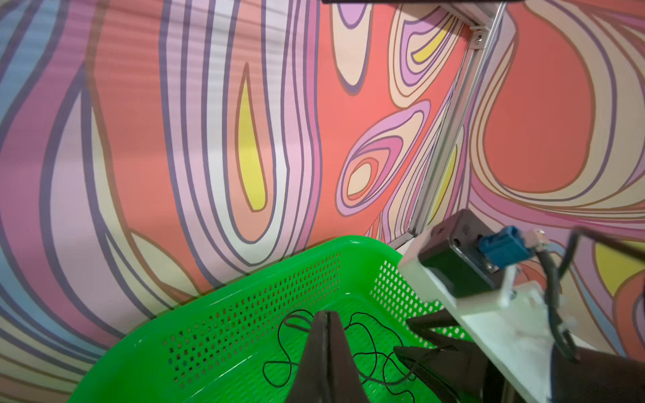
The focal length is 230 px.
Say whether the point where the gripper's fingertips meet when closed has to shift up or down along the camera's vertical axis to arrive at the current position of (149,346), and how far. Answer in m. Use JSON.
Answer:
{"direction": "down", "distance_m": 0.083}

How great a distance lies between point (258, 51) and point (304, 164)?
0.13m

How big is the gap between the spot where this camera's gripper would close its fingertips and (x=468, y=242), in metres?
0.09

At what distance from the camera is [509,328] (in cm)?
13.8

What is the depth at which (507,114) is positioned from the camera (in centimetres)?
44.4

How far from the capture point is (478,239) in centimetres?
12.6

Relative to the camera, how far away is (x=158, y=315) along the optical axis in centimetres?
24.6

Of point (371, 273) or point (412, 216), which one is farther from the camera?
point (412, 216)

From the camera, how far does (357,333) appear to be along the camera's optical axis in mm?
336

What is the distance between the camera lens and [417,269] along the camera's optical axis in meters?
0.12

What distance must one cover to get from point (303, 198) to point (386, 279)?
181mm

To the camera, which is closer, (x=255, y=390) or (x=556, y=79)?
(x=255, y=390)

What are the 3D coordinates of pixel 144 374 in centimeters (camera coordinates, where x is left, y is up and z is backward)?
(17.0, -15.7, -21.3)

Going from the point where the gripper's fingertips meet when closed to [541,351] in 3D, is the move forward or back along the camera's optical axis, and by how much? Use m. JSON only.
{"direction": "forward", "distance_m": 0.036}

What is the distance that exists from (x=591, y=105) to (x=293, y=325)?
1.869 ft

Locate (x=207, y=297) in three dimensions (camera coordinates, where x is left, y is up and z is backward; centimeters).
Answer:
(13.3, -10.5, -25.4)

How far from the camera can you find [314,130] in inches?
11.69

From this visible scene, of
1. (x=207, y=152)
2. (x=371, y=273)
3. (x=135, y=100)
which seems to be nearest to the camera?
(x=135, y=100)

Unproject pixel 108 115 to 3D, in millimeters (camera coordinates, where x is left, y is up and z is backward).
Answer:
(161, 57, -167)

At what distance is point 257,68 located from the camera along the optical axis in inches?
8.77

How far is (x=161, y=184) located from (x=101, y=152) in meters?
0.04

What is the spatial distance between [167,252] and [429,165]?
552 mm

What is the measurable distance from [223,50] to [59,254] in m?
0.20

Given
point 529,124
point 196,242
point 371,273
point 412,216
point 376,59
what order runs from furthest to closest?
1. point 412,216
2. point 529,124
3. point 371,273
4. point 376,59
5. point 196,242

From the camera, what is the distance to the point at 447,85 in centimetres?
46.8

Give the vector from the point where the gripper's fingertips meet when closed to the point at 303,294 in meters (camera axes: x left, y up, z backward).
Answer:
(0.031, -0.085, -0.243)

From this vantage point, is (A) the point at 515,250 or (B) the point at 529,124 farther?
(B) the point at 529,124
